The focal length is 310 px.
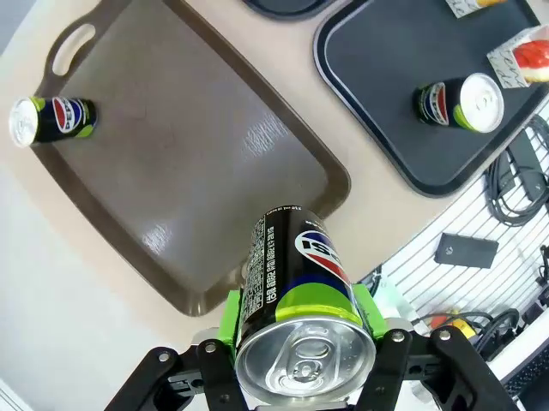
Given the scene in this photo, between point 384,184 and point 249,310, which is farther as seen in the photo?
point 384,184

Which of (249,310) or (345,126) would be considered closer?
(249,310)

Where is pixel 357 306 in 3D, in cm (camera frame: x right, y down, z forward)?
(2.9, 3.2, 11.1)

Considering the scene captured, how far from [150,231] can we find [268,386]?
33.5 cm

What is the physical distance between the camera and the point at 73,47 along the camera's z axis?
0.997 ft

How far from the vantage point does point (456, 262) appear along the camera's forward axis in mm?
559

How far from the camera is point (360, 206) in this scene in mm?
382

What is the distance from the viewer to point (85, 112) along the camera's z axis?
12.00 inches

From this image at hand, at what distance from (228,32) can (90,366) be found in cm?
63.6

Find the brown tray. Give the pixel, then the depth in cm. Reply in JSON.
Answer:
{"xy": [198, 180], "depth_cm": 36.8}

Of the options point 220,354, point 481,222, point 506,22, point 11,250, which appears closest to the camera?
point 220,354

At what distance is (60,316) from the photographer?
452 millimetres

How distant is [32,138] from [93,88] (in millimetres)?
128

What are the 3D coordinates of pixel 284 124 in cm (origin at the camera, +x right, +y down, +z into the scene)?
(0.5, -11.1, 34.6)

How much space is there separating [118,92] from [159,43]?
80mm

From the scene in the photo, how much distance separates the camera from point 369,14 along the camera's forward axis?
0.983 ft

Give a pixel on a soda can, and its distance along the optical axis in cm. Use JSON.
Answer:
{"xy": [296, 287], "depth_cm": 11.0}

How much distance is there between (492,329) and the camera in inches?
22.71

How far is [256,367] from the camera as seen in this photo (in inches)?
4.08
